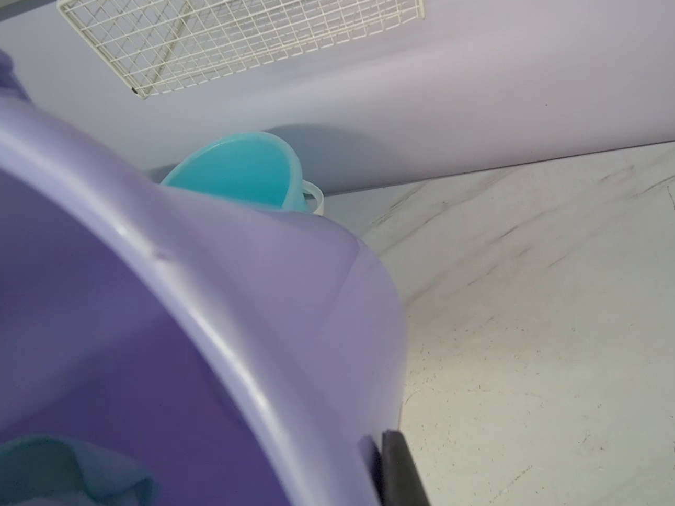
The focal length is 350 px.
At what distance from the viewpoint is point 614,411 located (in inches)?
13.32

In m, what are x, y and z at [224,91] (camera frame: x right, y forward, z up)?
(-0.157, 0.514, 0.214)

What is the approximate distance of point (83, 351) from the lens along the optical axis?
173mm

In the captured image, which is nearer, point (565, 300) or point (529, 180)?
point (565, 300)

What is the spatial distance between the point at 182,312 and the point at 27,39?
627mm

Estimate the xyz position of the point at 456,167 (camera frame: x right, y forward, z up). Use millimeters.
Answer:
(198, 565, 132)

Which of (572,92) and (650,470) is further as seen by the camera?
(572,92)

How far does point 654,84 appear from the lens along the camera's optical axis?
0.428 metres

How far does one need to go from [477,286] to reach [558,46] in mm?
294

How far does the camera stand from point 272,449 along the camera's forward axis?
58 mm

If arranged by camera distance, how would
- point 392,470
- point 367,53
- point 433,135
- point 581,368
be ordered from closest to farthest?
point 392,470, point 581,368, point 367,53, point 433,135

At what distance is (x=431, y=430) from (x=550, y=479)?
122 millimetres

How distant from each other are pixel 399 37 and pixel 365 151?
17.1 cm

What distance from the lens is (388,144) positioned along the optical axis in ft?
1.805

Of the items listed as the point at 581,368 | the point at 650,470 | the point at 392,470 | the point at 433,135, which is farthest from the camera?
the point at 433,135

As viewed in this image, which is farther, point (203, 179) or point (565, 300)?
point (203, 179)

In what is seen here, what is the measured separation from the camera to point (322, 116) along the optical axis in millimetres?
528

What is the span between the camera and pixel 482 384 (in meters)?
0.395

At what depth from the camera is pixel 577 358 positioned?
37.3cm

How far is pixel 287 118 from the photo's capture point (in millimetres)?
537

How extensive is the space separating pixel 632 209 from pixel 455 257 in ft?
0.771

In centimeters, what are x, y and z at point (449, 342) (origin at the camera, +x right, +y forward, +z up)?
(14.3, 43.2, -10.5)

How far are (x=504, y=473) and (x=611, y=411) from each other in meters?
0.126
